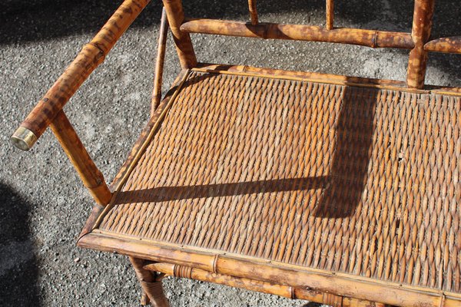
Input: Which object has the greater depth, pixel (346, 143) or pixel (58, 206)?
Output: pixel (58, 206)
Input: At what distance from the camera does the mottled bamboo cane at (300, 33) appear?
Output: 161 centimeters
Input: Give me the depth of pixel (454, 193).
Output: 148 centimeters
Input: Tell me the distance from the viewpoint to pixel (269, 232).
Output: 148 centimeters
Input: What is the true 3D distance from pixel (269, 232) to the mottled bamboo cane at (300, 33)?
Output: 40 centimeters
